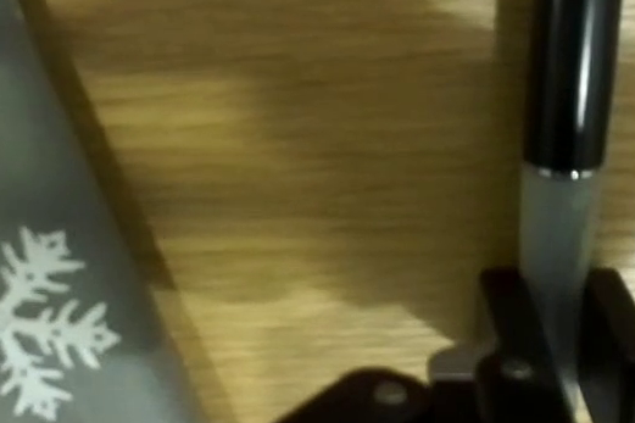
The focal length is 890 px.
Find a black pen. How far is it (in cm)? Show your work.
Location: (575, 32)
Endpoints: (528, 87), (612, 94)
Size in the image = √((612 − 528)² + (94 − 87)²) = 84 px
Actual size ≈ 1.3 cm
Depth = focal length × actual size ÷ size in the image = 890 × 1.3 ÷ 84 = 13.8 cm
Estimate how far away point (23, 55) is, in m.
0.14
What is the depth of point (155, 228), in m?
0.16
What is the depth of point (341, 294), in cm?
17.0
